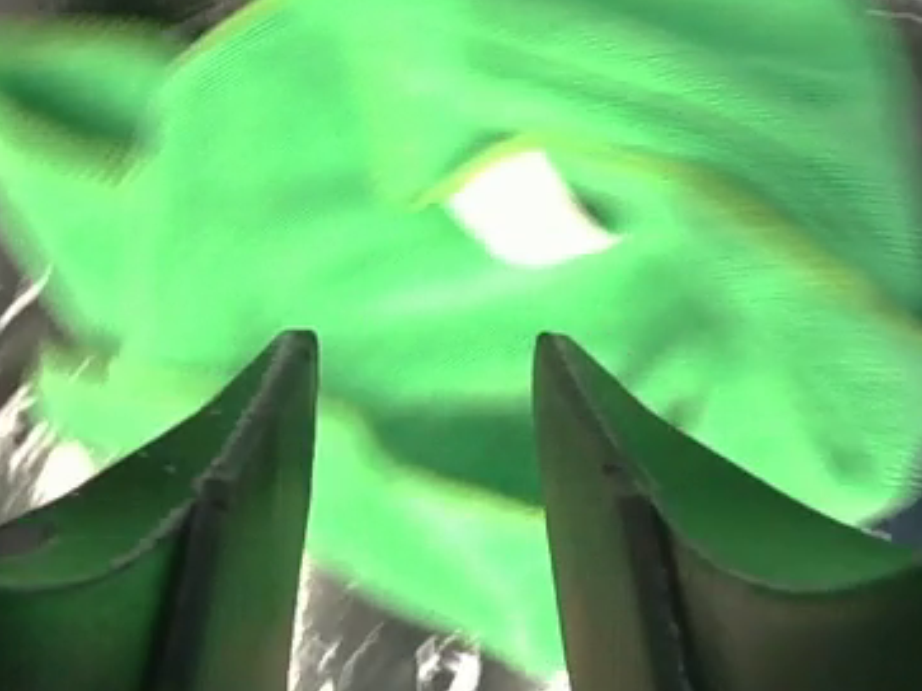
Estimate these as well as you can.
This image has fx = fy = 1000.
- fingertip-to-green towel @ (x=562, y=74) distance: 11.6cm
